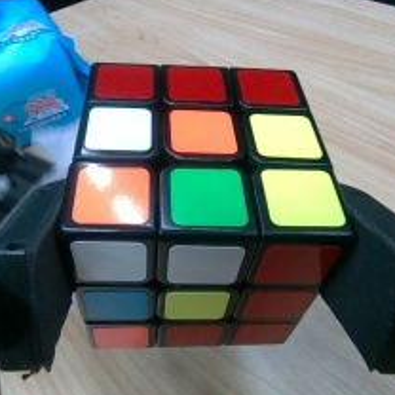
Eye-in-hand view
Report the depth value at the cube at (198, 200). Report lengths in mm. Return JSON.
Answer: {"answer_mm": 73}
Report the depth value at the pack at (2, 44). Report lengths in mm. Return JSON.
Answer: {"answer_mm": 242}
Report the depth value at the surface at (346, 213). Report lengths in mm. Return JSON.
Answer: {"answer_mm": 76}
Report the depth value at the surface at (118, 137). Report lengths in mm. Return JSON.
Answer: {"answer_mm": 79}
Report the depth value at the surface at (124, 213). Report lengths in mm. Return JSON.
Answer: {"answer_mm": 69}
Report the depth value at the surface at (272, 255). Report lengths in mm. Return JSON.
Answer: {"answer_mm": 75}
